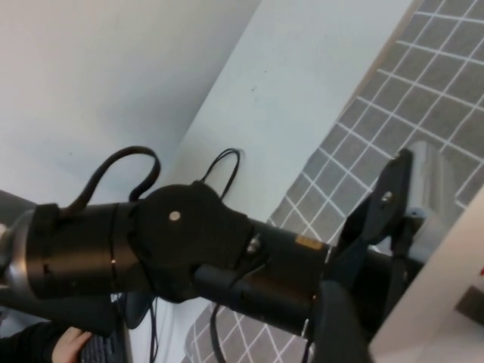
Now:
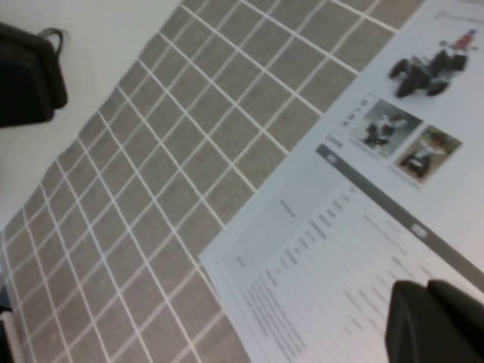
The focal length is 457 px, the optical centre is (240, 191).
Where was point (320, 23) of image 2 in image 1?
[477, 134]
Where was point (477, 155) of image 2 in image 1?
out of view
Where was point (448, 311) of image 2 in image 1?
on the gripper
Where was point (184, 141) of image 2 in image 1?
hidden
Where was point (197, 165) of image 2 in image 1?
hidden
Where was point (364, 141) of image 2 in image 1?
out of view
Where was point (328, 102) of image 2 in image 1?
out of view
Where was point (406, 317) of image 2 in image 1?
on the gripper
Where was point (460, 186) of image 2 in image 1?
out of view
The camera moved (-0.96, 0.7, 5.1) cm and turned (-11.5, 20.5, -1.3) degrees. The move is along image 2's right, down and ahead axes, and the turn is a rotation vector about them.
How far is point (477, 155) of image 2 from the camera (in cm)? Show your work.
In image 1: out of view, so can't triangulate
Depth by eye: about 24.5 cm
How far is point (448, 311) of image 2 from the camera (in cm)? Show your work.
In image 1: it moves with the camera, so can't triangulate
Depth by eye: about 9.8 cm
